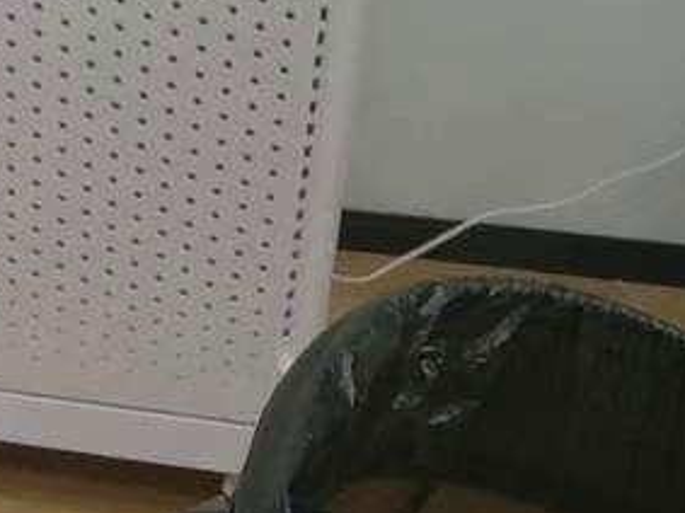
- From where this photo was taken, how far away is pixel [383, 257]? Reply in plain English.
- Close to 1.33 m.
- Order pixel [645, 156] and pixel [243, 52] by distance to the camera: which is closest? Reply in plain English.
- The nearer one is pixel [243, 52].
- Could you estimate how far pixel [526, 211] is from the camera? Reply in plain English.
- The camera is 1.33 m from pixel [526, 211].
